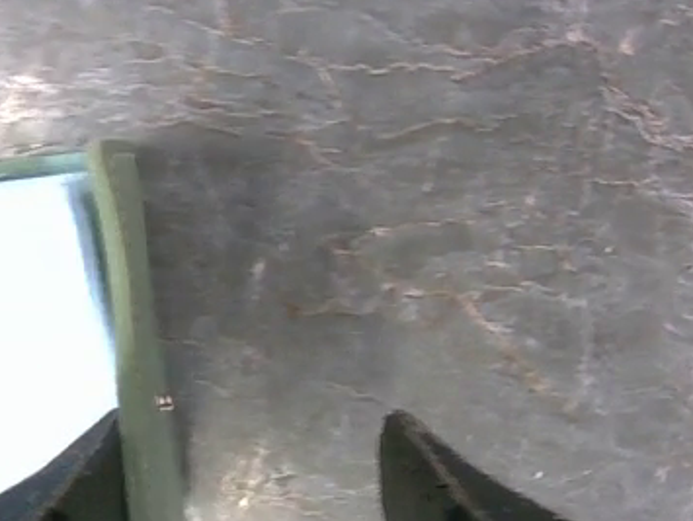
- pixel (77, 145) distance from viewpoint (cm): 19.3
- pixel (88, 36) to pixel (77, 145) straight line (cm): 2.7
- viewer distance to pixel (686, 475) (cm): 22.9
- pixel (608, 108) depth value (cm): 20.8
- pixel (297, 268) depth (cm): 20.5
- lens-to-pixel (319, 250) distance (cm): 20.5
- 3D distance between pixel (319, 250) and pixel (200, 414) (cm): 5.6
